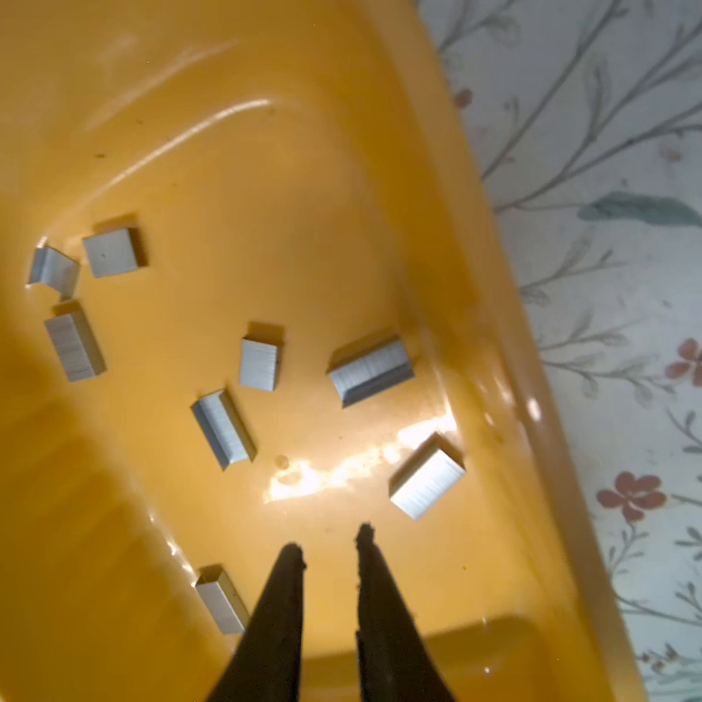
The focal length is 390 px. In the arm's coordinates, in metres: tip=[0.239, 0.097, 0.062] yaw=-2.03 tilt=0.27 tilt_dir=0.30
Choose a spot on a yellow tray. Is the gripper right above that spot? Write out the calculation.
Yellow tray: pixel (248, 127)
Where the gripper would land: (353, 451)
Error right in the picture: about -0.031 m
Error up in the picture: about 0.099 m
Picture right, in the arm's axes = (cos(yaw), sin(yaw)) = (cos(-2.03), sin(-2.03)) = (-0.443, -0.896)
Picture up, in the arm's axes = (-sin(yaw), cos(yaw)) = (0.896, -0.443)
Move = error right * picture right + error up * picture up = -0.031 * (-0.443, -0.896) + 0.099 * (0.896, -0.443) = (0.102, -0.016) m
New position = tip + move = (0.239, 0.097) + (0.102, -0.016) = (0.341, 0.081) m
Length of the move = sqrt(0.102^2 + (-0.016)^2) = 0.103 m
Lined up (within 0.02 m)? 0.103 >= 0.02, so no
